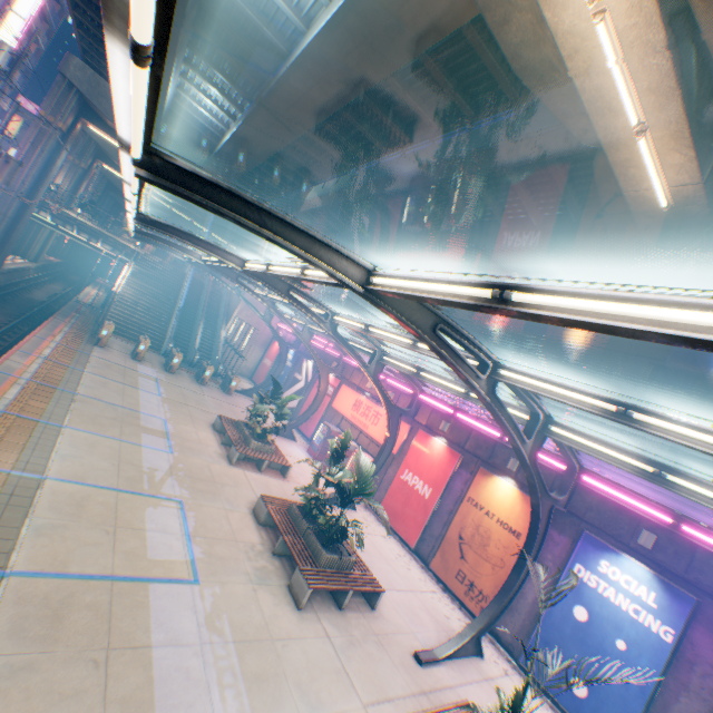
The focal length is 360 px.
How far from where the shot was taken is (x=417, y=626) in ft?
33.1

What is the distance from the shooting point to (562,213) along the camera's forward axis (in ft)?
49.3

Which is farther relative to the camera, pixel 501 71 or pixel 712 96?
pixel 501 71

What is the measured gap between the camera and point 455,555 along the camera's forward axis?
13.2 metres

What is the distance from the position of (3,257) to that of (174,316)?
37.6ft

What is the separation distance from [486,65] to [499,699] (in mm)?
14838

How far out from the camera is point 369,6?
8992mm

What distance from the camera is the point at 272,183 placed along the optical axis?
27.8 meters

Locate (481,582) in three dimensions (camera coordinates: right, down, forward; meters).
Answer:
(4.27, 7.69, 12.16)

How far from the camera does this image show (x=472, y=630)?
9.78 m

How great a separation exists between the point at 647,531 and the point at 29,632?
1319 centimetres

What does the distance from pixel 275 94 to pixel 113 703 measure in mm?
17936

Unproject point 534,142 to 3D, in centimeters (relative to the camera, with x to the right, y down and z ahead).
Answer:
(659, -795, 1322)

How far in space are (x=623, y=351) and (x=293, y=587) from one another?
33655 mm

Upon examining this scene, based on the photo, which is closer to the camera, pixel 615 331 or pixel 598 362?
pixel 615 331

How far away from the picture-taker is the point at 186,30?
14086 mm

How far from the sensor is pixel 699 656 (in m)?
8.27

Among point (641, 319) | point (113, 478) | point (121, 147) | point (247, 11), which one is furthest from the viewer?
point (247, 11)

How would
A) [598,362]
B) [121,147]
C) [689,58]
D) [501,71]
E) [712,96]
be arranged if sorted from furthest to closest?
1. [598,362]
2. [501,71]
3. [712,96]
4. [689,58]
5. [121,147]

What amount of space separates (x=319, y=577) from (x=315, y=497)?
78.5 inches

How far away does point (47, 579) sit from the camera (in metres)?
6.05

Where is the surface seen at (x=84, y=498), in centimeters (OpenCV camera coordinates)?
(-634, 331, 830)

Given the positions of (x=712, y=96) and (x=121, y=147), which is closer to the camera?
(x=121, y=147)
